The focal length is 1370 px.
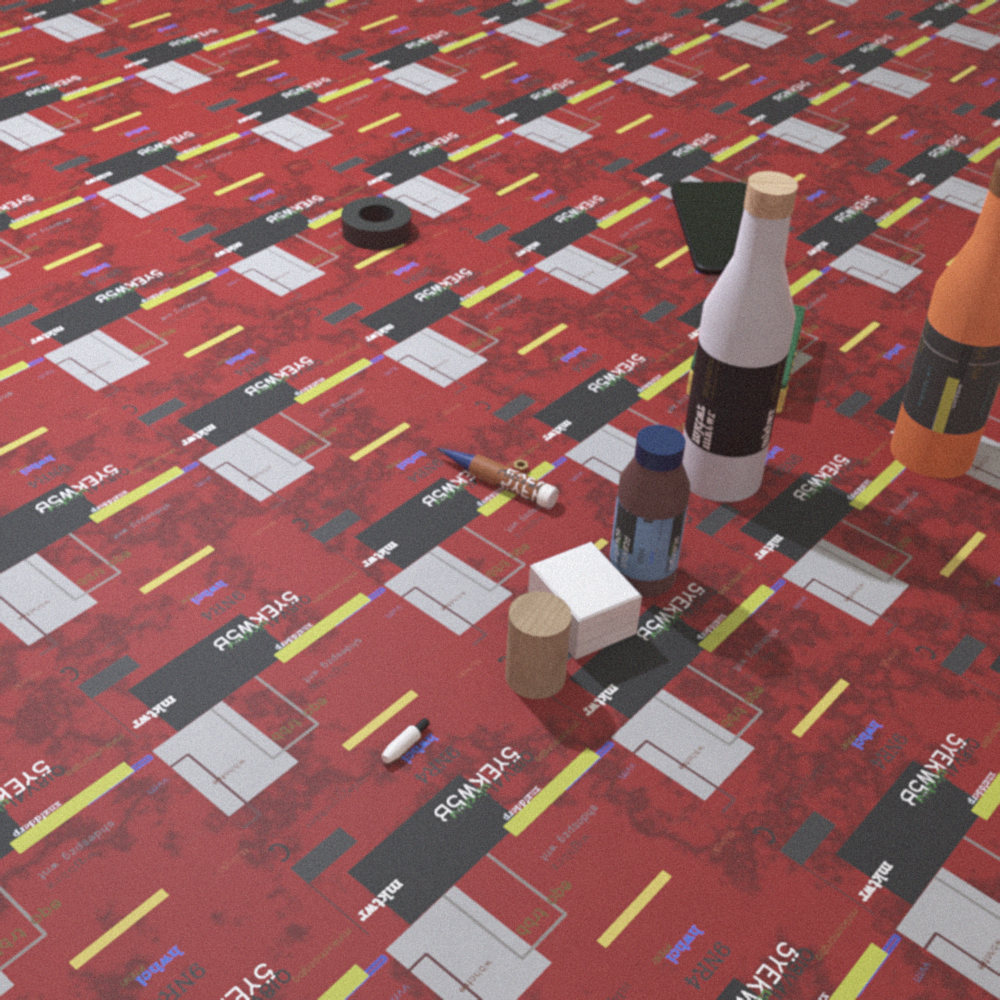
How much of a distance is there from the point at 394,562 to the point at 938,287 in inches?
16.16

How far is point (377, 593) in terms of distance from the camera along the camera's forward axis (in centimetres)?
88.1

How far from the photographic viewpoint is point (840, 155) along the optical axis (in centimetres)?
138.0

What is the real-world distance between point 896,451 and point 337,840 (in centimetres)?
51.3

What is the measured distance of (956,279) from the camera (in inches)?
35.74

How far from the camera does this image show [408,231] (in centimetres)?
121.6

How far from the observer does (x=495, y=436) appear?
39.76 inches

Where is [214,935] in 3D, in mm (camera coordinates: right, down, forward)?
(-144, 220, 691)

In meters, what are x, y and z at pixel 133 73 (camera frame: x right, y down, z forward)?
(-0.393, -0.457, 1.466)

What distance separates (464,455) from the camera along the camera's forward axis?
971mm

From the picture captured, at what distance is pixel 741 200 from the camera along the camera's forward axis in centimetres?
128.3

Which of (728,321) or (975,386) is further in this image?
(975,386)

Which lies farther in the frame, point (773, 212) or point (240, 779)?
point (773, 212)

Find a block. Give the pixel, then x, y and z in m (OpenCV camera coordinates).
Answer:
(589, 597), at (0.055, 0.059, 0.835)

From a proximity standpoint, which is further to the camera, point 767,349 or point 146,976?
point 767,349

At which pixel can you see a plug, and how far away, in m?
(404, 741), 0.779 m

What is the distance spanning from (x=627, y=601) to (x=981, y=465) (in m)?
0.336

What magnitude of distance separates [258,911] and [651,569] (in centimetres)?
32.4

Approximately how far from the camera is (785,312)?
87.5 cm
